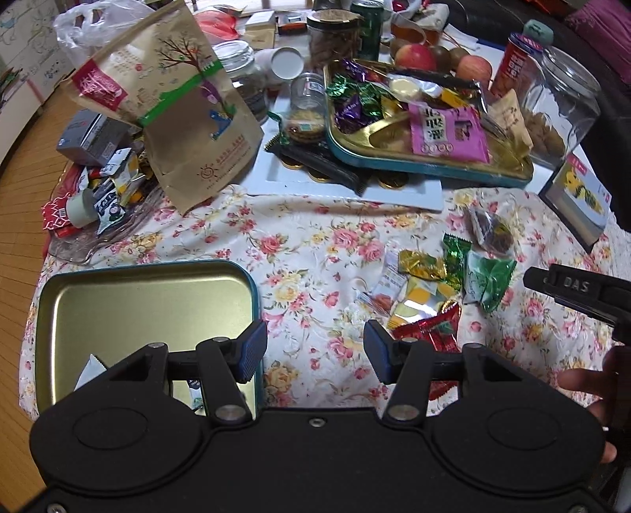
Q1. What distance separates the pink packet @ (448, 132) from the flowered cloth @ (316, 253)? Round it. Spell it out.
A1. Twenty-one centimetres.

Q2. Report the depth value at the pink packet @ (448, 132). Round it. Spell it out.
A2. Thirty centimetres.

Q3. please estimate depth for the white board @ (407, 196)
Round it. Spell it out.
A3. Thirty-two centimetres.

